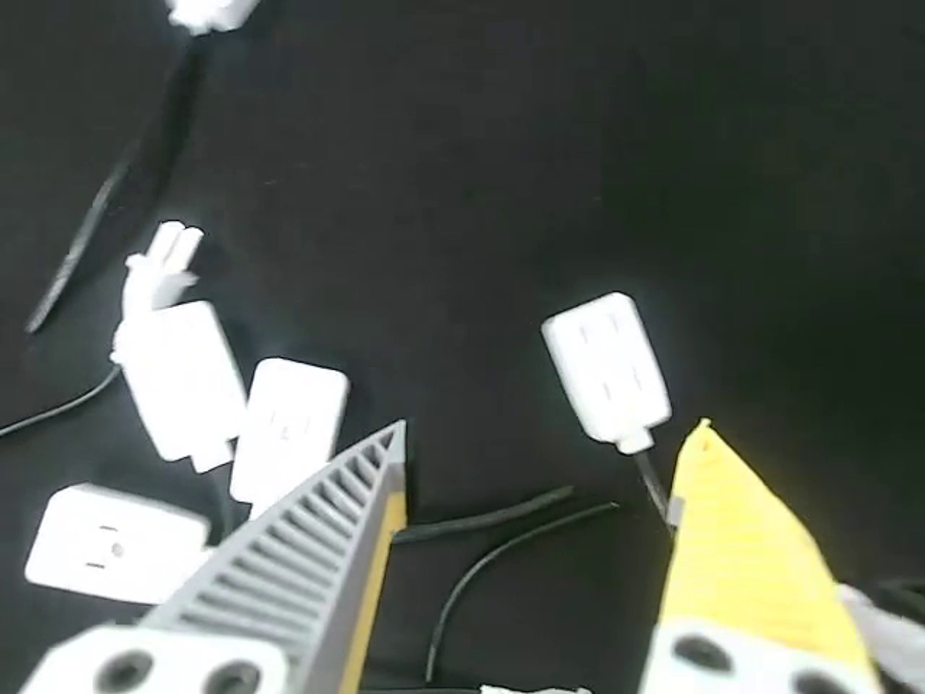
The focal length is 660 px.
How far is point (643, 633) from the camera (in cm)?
24.0
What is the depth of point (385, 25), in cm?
26.6
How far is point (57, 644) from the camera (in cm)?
22.4
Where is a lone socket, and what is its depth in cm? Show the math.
Location: (606, 362)
Edge pixels: (582, 304), (641, 451)
Apparent size = √((641 - 582)² + (451 - 304)²) = 158 px
Actual size ≈ 5.9 cm
Depth = focal length · actual size / apparent size = 660 · 5.9 / 158 = 24.6 cm
